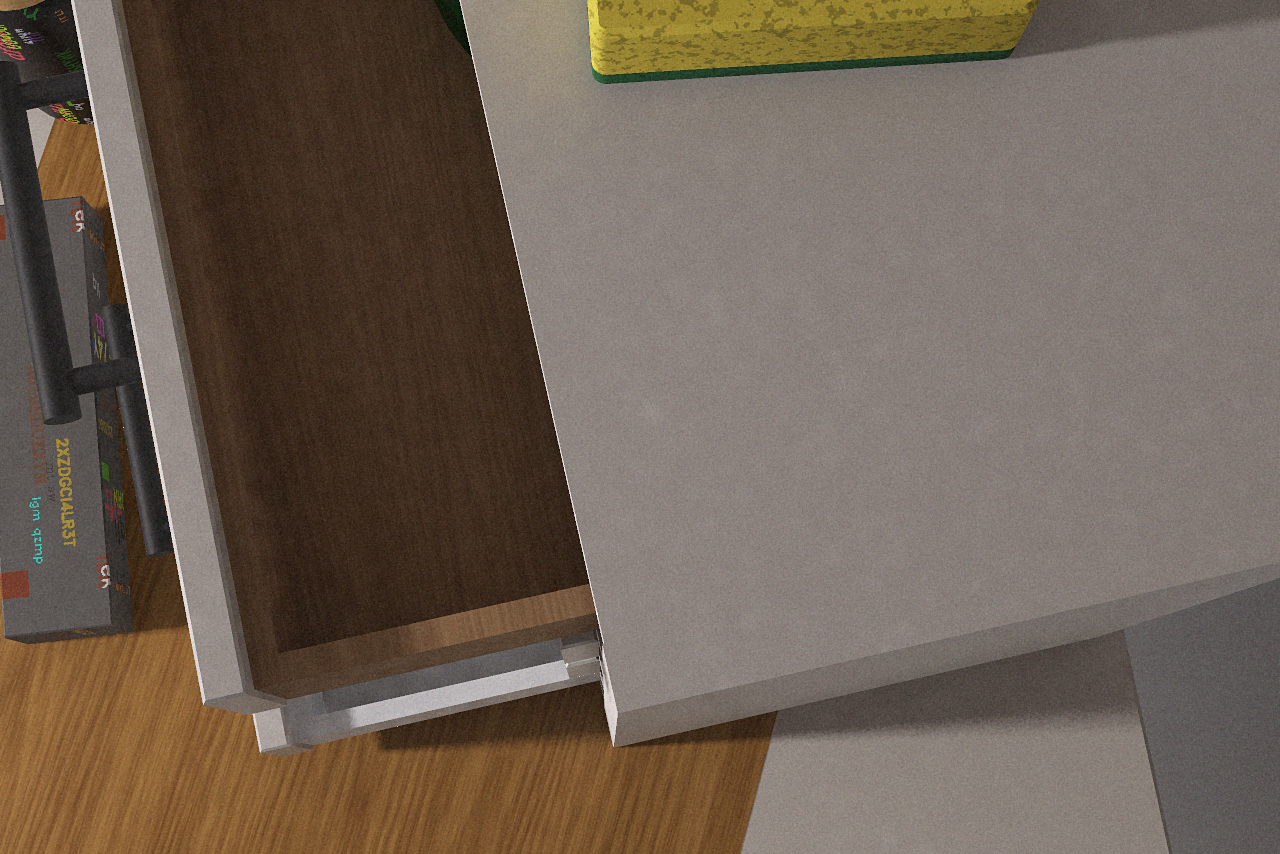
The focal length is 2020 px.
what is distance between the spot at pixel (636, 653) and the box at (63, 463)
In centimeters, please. Around 42.6 centimeters.
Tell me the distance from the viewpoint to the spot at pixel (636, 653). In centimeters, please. Maybe 51.2 centimeters.
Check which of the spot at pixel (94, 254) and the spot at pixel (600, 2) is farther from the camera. I'd go with the spot at pixel (94, 254).
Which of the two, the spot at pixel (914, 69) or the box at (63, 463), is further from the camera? The box at (63, 463) is deeper.
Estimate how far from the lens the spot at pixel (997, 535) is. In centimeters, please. Roughly 52.0 centimeters from the viewpoint.
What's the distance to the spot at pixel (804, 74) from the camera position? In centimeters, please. 54.1 centimeters.
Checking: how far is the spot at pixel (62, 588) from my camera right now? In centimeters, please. Around 85.0 centimeters.
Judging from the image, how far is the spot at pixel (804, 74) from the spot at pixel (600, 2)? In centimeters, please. ~6.5 centimeters
